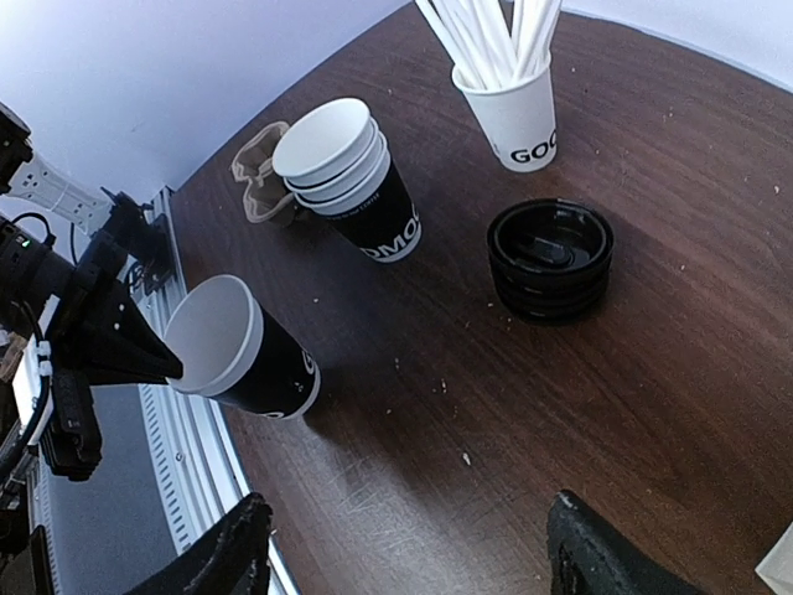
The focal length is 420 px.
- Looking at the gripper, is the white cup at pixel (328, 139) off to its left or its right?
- Left.
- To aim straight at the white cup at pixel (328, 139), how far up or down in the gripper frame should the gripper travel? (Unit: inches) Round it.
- 3in up.
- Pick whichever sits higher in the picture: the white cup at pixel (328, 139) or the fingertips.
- The white cup at pixel (328, 139).
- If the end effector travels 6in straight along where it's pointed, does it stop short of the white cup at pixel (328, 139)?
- Yes.
